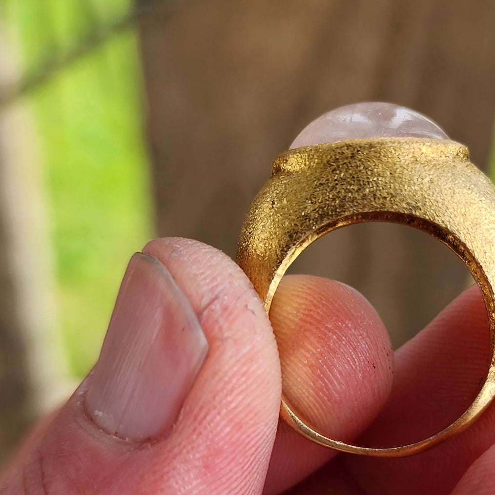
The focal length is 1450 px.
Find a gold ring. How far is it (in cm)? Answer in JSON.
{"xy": [387, 193], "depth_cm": 10.2}
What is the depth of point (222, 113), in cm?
15.4
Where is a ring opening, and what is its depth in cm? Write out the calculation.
Pixel: (420, 365)
Edge pixels: (375, 453), (396, 220)
Size in pixels = √((396 − 375)² + (453 − 220)²) = 234 px
Real size ≈ 1.9 cm
Distance from the camera = focal length × real size ÷ size in pixels = 1450 × 1.9 ÷ 234 = 11.8 cm
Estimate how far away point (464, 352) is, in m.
0.116
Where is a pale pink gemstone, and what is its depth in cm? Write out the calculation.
Pixel: (367, 124)
Edge pixels: (297, 134), (437, 124)
Size in pixels = √((437 − 297)² + (134 − 124)²) = 140 px
Real size ≈ 1.0 cm
Distance from the camera = focal length × real size ÷ size in pixels = 1450 × 1.0 ÷ 140 = 10.4 cm
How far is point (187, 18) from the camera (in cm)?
14.9
